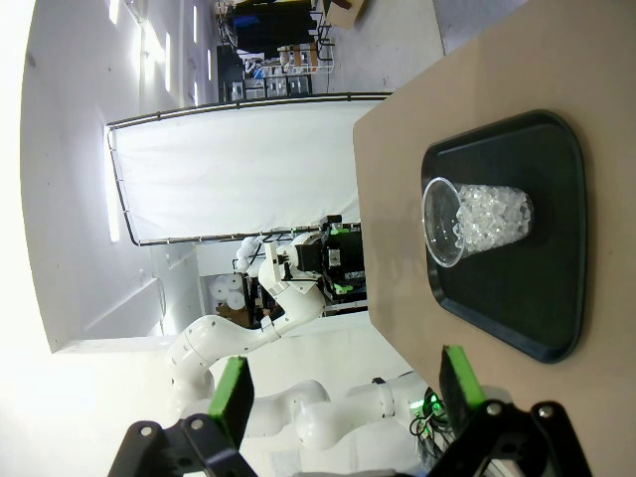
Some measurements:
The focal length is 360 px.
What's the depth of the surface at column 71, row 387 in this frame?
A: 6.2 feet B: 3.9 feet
B
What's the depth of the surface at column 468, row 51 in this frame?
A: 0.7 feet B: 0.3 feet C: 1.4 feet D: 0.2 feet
C
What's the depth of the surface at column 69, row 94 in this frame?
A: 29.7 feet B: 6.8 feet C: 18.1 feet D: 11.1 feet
B
